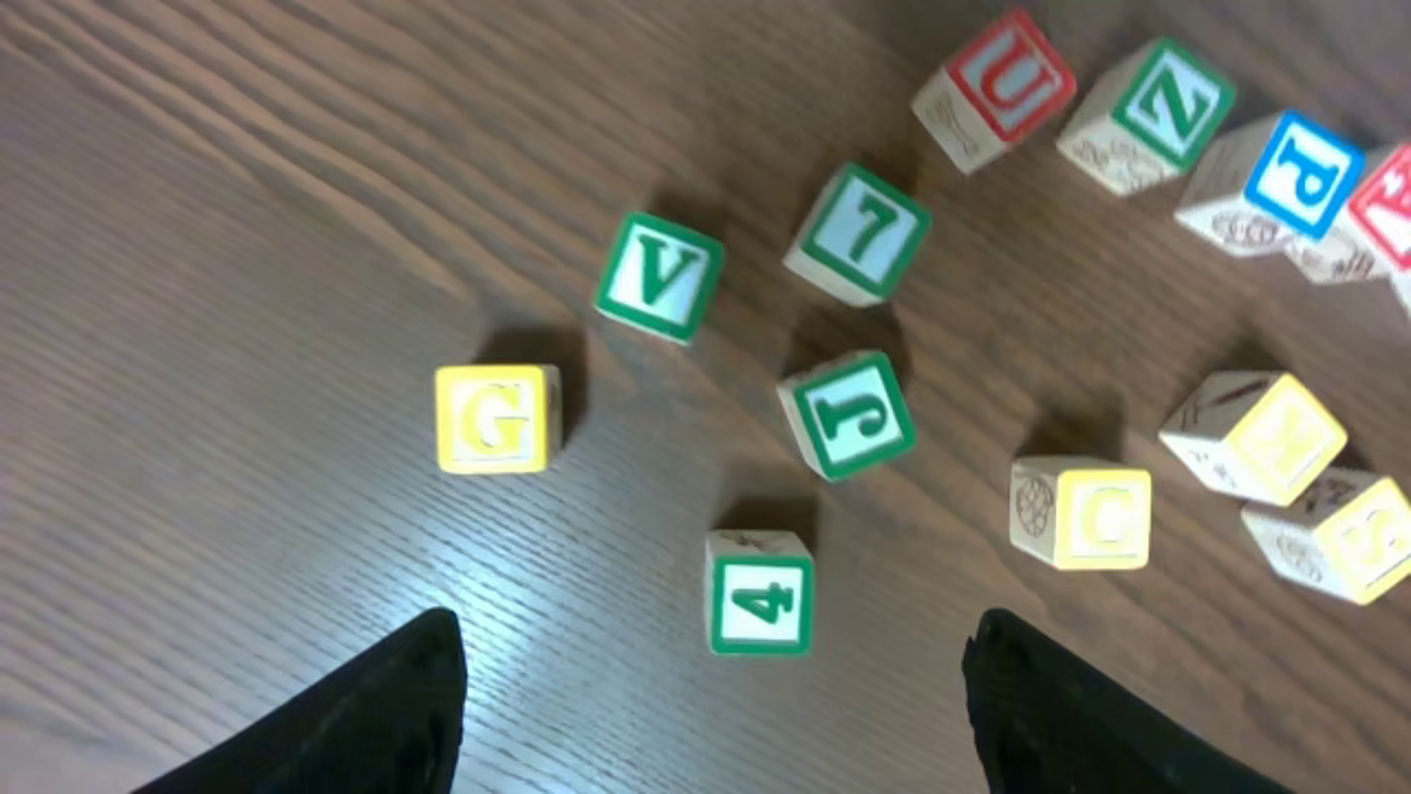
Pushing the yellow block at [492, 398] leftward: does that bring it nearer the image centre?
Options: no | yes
no
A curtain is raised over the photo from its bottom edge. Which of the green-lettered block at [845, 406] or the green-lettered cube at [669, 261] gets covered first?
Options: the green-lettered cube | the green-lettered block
the green-lettered block
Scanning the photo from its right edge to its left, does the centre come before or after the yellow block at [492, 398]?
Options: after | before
before
